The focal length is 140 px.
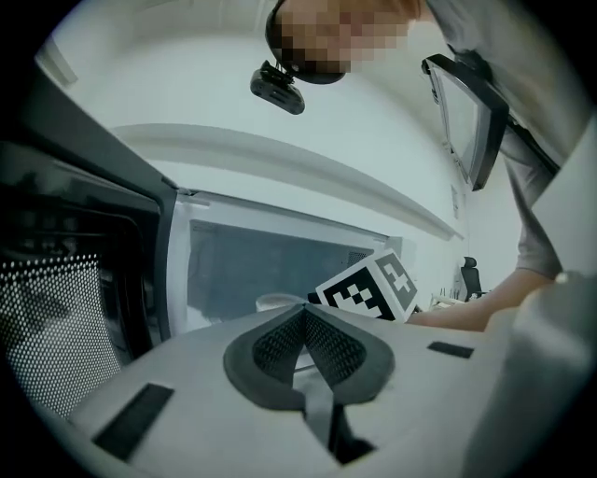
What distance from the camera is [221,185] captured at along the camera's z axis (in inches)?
25.18

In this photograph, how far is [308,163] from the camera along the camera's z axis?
30.03 inches

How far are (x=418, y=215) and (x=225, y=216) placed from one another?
5.395 feet

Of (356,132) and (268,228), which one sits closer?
(268,228)

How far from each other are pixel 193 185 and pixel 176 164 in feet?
0.555

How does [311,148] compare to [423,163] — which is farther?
[423,163]

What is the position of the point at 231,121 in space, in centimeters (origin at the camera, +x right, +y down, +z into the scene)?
(-32.9, -56.2, 52.1)

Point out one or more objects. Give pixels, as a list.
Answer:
- door (85,308)

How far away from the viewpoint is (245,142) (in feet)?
2.006

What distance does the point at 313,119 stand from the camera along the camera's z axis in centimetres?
66.7

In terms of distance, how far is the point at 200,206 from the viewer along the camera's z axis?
0.120m

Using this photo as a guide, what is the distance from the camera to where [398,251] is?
0.230 meters

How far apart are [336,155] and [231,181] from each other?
1.908 ft

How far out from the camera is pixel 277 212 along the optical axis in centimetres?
15.5

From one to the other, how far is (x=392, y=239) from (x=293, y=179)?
2.167ft

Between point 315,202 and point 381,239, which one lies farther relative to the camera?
point 315,202

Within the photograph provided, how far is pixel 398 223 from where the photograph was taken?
3.470 feet

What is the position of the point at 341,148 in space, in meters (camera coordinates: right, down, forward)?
(0.241, -0.522, 0.720)
